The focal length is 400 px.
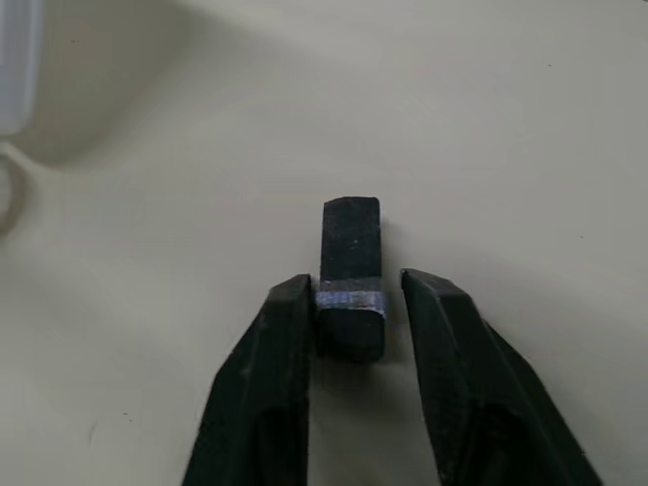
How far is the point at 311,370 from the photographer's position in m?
0.096

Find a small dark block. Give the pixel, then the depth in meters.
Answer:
[351,274], 0.091 meters

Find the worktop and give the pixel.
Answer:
[527, 133]

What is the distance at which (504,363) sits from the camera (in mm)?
63

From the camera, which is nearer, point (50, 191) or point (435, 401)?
point (435, 401)

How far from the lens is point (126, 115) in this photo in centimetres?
13.1

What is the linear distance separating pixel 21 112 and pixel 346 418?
115mm

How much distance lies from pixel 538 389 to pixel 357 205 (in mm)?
56

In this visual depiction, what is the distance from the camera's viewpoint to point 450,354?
6.7 centimetres

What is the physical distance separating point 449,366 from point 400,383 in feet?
0.098

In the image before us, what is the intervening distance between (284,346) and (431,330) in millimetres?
30

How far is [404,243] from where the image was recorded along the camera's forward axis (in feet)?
0.362

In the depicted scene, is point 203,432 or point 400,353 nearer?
point 203,432

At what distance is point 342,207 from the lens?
0.331ft

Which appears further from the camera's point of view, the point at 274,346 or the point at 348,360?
the point at 348,360

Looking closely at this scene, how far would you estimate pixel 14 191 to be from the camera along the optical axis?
0.122 m

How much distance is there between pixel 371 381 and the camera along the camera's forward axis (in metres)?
0.094

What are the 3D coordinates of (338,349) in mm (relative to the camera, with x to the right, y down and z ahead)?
(4, 23, 87)

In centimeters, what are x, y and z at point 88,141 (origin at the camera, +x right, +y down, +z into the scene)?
(-7.6, -3.4, 12.8)
